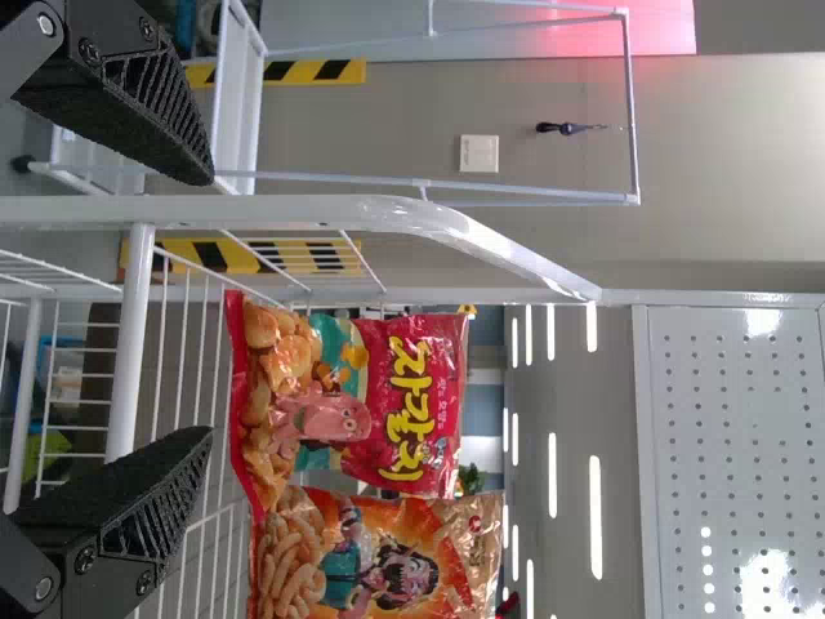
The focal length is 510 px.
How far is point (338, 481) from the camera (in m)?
0.445
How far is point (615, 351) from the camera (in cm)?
52.9
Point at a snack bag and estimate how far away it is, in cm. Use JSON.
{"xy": [330, 555], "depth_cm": 40.8}
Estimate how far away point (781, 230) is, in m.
1.458
